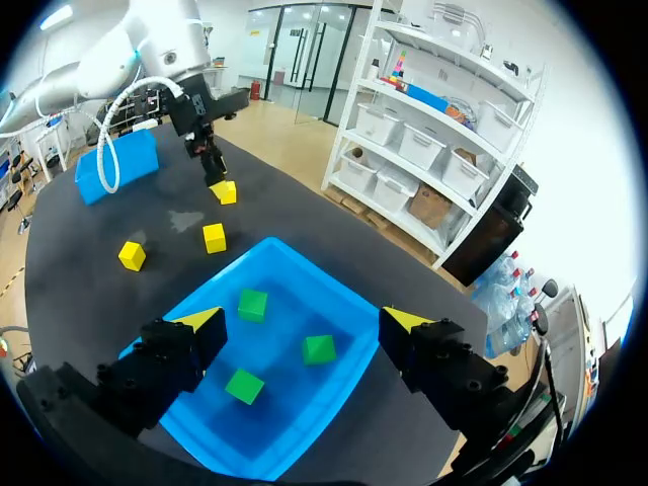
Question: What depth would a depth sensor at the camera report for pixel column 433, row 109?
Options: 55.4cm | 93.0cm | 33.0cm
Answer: 93.0cm

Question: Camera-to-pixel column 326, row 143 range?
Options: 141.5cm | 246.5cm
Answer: 246.5cm

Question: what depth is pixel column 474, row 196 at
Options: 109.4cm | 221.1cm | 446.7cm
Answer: 109.4cm

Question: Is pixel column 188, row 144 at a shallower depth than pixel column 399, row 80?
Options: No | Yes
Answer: Yes

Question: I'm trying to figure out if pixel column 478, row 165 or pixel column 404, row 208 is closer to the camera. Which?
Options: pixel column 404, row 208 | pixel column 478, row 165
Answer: pixel column 478, row 165

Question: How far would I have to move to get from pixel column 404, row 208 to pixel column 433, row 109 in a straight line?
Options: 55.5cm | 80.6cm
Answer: 80.6cm

